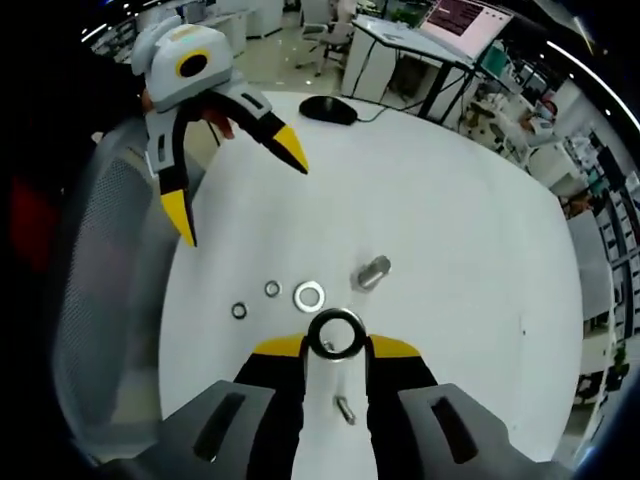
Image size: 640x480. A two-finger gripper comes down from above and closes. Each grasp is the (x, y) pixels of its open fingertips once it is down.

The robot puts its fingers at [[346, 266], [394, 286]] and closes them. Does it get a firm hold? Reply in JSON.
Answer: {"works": true}

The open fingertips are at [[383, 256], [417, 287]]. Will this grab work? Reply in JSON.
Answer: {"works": false, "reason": "slips"}

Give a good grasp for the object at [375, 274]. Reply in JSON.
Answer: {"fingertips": [[353, 286], [393, 262]]}

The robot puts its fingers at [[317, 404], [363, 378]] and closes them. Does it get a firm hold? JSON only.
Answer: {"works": false, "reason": "misses"}

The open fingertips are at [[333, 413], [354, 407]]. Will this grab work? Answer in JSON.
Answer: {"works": true}

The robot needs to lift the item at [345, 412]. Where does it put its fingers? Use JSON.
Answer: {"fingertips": [[329, 412], [356, 401]]}

